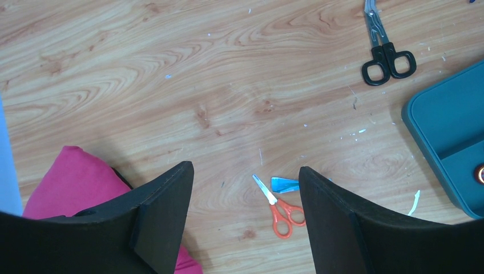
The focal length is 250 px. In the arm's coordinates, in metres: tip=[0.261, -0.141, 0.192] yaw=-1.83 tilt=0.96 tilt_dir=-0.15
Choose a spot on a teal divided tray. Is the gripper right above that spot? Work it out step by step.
Teal divided tray: at (442, 112)
Going straight down, the gripper lands at: (268, 165)
Offset right in the image: about 0.211 m
Offset up in the image: about 0.066 m
Image right, in the arm's axes = (cos(yaw), sin(yaw)) = (cos(-1.83), sin(-1.83)) = (-0.256, -0.967)
Image up, in the arm's axes = (-sin(yaw), cos(yaw)) = (0.967, -0.256)
Move = offset right * image right + offset up * image up = 0.211 * (-0.256, -0.967) + 0.066 * (0.967, -0.256) = (0.010, -0.221) m
Target = tip + move = (0.261, -0.141) + (0.010, -0.221) = (0.271, -0.362) m
Distance to move = sqrt(0.010^2 + (-0.221)^2) = 0.221 m
Lined up (within 0.02 m)? 0.221 >= 0.02, so no
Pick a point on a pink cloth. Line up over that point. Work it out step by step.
Pink cloth: at (81, 182)
Going straight down, the gripper lands at: (268, 165)
Offset right in the image: about -0.228 m
Offset up in the image: about -0.026 m
Image right, in the arm's axes = (cos(yaw), sin(yaw)) = (cos(-1.83), sin(-1.83)) = (-0.256, -0.967)
Image up, in the arm's axes = (-sin(yaw), cos(yaw)) = (0.967, -0.256)
Move = offset right * image right + offset up * image up = -0.228 * (-0.256, -0.967) + (-0.026) * (0.967, -0.256) = (0.033, 0.227) m
Target = tip + move = (0.261, -0.141) + (0.033, 0.227) = (0.294, 0.086) m
Distance to move = sqrt(0.033^2 + 0.227^2) = 0.229 m
Lined up already (within 0.02 m)? 0.229 >= 0.02, so no
